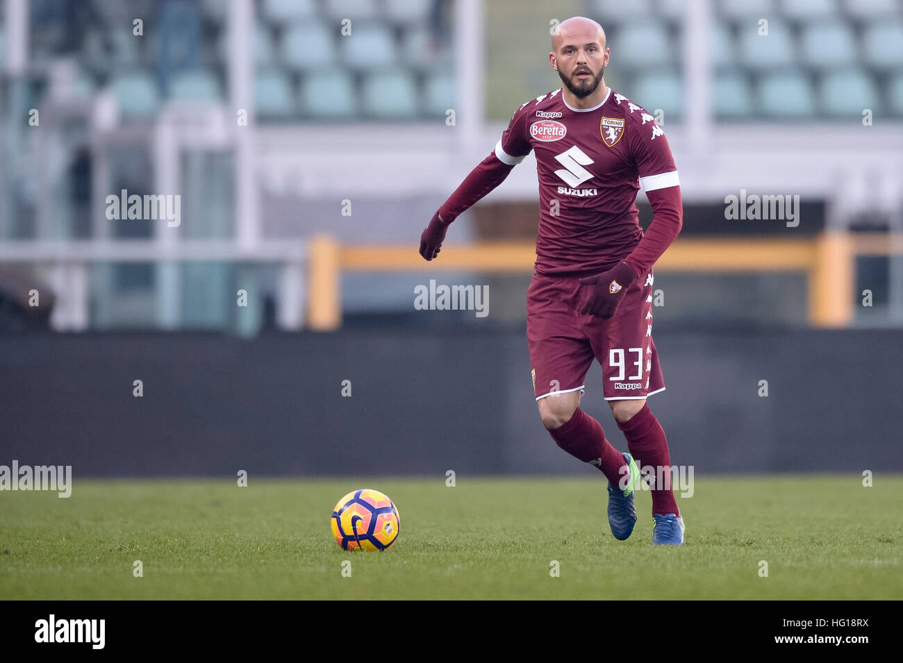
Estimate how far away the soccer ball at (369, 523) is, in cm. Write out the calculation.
Opposite edges: (330, 519), (400, 519)
Real size ≈ 28.6 cm
Apparent size = 400 − 330 = 70 px
Focal length ≈ 1250 px
Depth = focal length × real size ÷ apparent size = 1250 × 28.6 ÷ 70 = 510.7 cm
